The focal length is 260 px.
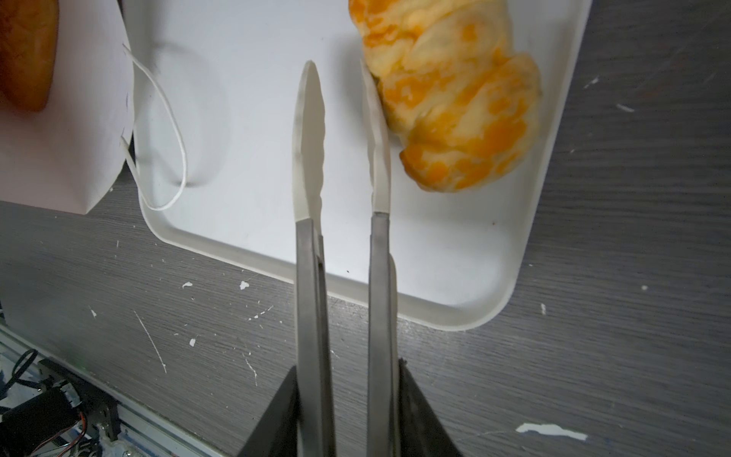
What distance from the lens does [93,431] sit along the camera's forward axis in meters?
0.37

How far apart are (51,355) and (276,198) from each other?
1.744 ft

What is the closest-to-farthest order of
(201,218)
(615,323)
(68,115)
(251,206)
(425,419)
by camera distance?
(425,419) < (615,323) < (251,206) < (201,218) < (68,115)

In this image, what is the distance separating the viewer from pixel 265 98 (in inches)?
7.13

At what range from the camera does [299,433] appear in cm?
7.4

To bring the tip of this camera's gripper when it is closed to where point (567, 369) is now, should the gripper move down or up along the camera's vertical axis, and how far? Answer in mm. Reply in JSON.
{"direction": "down", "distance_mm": 22}

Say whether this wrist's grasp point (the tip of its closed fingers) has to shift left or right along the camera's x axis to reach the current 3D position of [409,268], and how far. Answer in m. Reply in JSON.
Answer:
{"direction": "right", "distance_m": 0.039}

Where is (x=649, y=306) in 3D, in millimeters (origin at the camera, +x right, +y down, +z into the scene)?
(147, 34, 125)

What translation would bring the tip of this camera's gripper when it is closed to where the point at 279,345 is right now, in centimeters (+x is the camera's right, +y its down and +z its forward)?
(-6.0, 4.3, 12.9)

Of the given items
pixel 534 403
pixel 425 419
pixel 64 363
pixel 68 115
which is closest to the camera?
pixel 425 419

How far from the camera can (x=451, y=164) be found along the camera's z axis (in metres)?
0.10

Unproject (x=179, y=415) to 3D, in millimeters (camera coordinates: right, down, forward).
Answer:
(-201, 204, 303)

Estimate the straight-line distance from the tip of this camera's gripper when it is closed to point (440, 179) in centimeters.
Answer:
7.9

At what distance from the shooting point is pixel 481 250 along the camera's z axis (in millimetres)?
146

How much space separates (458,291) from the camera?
0.509 feet

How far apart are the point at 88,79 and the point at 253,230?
0.763 ft

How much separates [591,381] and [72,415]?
600mm

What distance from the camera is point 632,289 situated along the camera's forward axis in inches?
4.96

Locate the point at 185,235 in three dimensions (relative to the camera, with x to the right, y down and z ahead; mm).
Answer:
(-151, 3, 237)

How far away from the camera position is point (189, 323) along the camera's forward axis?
0.27m

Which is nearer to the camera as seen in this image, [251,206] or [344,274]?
[344,274]

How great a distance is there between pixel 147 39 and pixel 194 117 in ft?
0.25

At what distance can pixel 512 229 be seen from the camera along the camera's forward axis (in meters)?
0.14

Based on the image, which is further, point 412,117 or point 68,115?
point 68,115

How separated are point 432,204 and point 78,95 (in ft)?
1.19

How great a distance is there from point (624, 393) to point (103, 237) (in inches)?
18.44

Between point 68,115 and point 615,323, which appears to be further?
point 68,115
